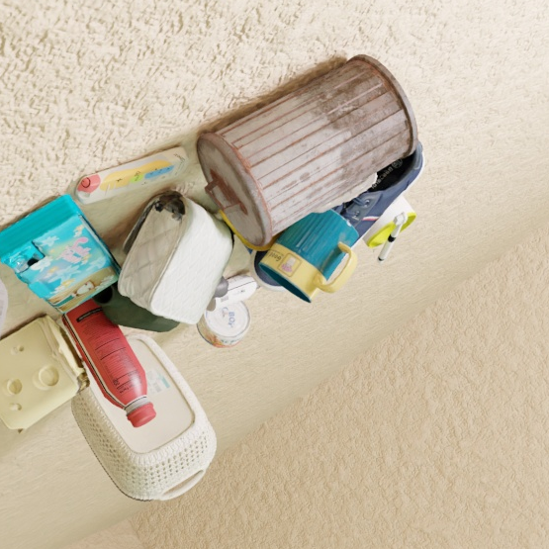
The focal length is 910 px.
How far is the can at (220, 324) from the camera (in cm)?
150.0
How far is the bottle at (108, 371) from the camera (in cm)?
117.8
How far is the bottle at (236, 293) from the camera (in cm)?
146.1
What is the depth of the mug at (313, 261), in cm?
113.7
